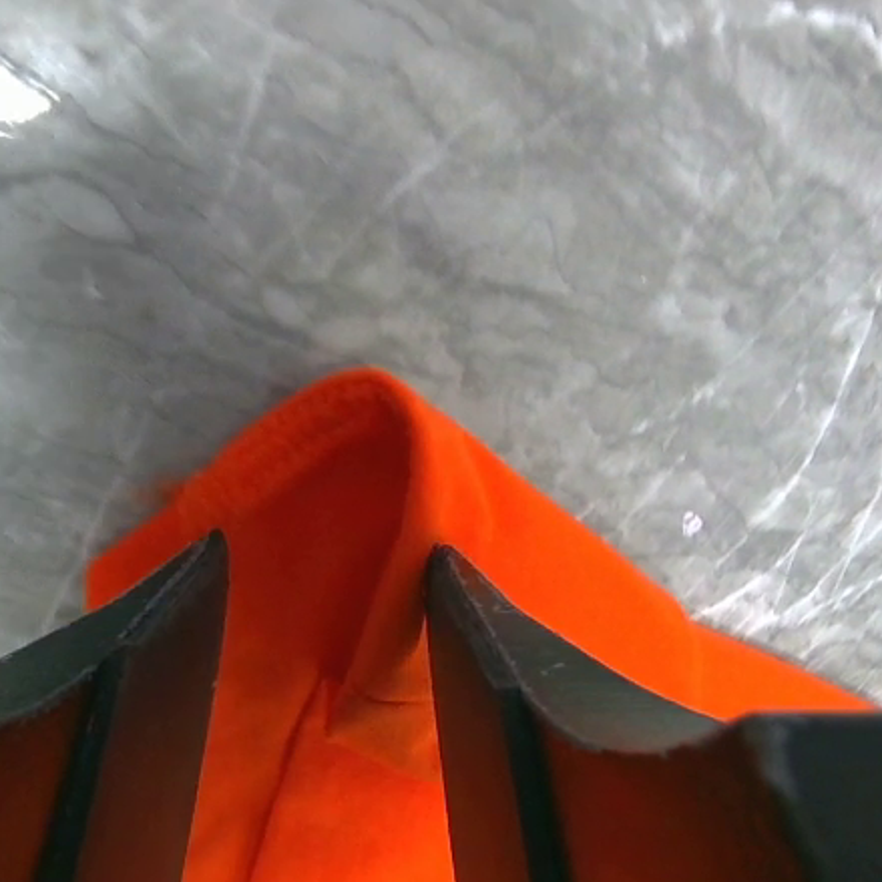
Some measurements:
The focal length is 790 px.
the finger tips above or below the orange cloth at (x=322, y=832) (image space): above
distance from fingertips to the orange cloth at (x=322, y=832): 0.077 metres
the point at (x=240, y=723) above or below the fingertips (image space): below
